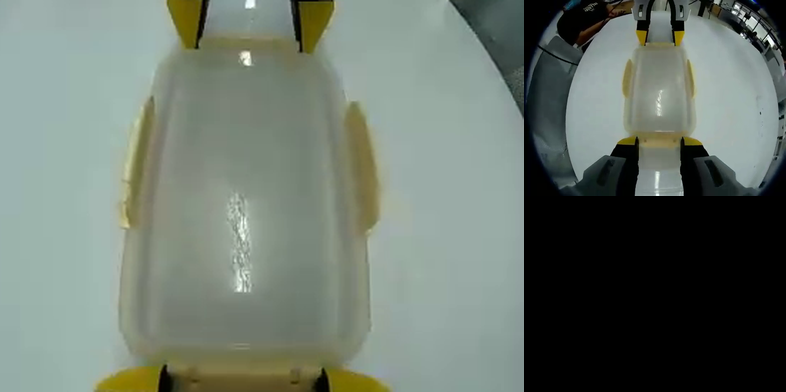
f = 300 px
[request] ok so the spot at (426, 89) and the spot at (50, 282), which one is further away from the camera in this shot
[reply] The spot at (426, 89).
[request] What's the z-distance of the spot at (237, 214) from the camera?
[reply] 13.5 centimeters.
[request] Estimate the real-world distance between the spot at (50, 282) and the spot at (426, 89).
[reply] 27.0 centimeters.
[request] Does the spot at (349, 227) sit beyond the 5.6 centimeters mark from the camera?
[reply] Yes.
